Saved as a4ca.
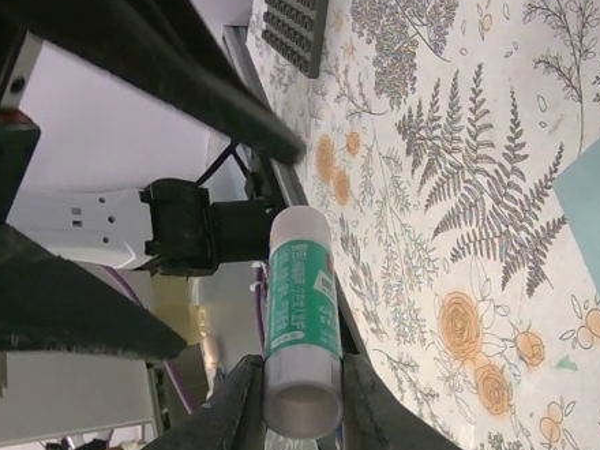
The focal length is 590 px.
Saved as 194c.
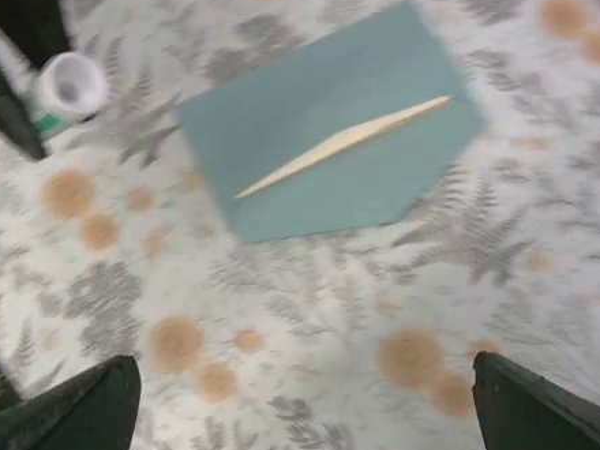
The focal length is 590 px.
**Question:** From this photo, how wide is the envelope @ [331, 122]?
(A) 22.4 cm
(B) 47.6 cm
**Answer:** A

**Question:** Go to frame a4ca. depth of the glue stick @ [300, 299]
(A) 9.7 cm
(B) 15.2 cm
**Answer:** B

